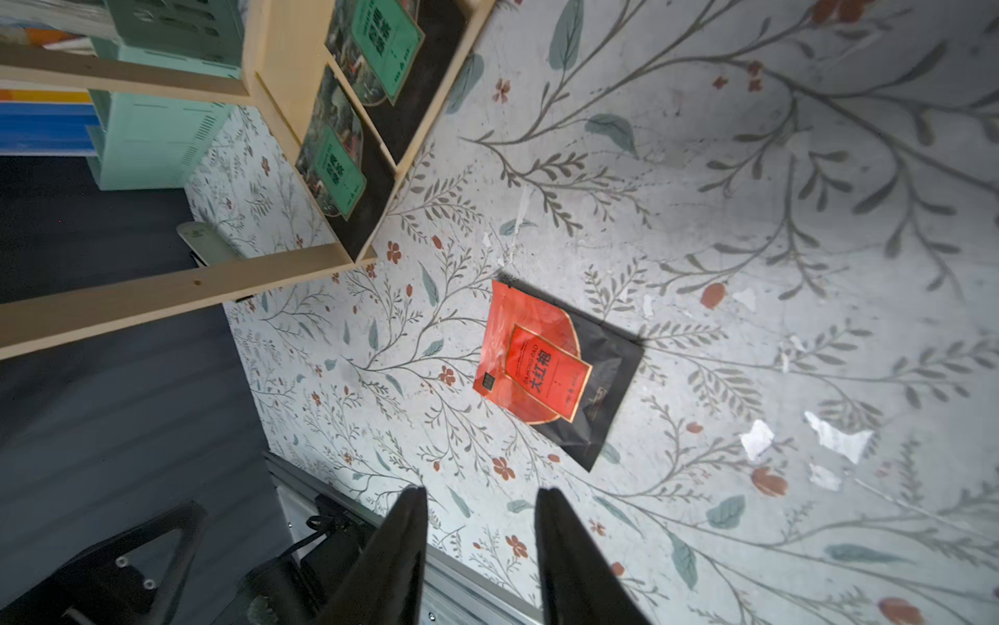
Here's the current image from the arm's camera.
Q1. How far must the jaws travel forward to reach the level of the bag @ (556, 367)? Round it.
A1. 10 cm

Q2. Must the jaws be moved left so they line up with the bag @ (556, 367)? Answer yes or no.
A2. No

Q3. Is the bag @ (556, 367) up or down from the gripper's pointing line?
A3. Down

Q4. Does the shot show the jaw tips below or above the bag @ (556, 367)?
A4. Below

